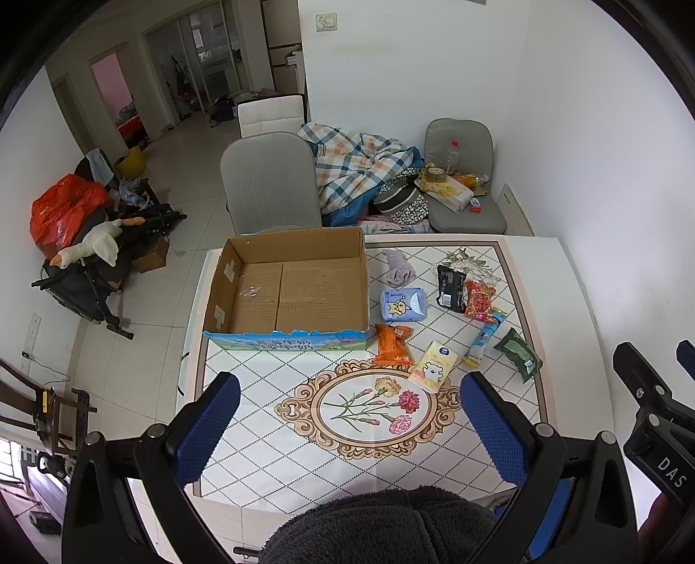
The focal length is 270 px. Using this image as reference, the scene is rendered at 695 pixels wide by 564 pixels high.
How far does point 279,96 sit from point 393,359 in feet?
4.672

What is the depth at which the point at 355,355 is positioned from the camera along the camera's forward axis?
55.7 centimetres

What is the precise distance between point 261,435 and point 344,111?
1.314 metres

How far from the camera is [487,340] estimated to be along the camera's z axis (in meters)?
0.533

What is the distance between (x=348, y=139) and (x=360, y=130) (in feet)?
0.264

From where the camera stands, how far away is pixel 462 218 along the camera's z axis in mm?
1136

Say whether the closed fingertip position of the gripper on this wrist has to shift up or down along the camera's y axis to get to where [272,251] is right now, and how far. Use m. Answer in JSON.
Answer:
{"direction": "up", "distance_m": 0.144}

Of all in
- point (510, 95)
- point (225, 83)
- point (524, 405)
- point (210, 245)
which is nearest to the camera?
point (524, 405)

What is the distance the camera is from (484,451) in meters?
0.436

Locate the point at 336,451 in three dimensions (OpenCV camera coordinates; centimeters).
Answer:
(-2.5, 30.7, 45.8)

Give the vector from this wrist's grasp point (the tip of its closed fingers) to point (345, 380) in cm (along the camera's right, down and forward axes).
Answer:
(-0.9, 14.0, 40.1)

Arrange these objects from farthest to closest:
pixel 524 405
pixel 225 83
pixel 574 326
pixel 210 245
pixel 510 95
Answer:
1. pixel 225 83
2. pixel 210 245
3. pixel 510 95
4. pixel 574 326
5. pixel 524 405

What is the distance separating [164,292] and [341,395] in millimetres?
1612

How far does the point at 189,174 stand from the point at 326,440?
9.365 feet

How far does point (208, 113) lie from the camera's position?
3.045m

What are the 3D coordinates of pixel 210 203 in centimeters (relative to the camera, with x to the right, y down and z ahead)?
(-117.6, -77.3, 193.1)

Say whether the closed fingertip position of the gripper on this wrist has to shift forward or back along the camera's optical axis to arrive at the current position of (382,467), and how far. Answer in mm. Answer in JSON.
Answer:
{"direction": "forward", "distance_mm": 308}

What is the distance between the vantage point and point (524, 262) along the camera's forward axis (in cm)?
66.3

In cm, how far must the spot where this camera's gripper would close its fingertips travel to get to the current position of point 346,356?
43.6

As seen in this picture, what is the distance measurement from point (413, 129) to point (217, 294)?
1171 millimetres

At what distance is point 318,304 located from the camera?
61.2 cm

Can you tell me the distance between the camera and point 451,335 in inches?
22.41

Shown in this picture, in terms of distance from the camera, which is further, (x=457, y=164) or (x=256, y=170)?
(x=457, y=164)

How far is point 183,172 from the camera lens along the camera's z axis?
2.256m

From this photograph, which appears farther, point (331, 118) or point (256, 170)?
point (331, 118)

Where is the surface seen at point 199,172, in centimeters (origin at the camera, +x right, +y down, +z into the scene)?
(-154.9, -126.7, 221.5)

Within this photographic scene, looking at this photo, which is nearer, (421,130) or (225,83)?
(421,130)
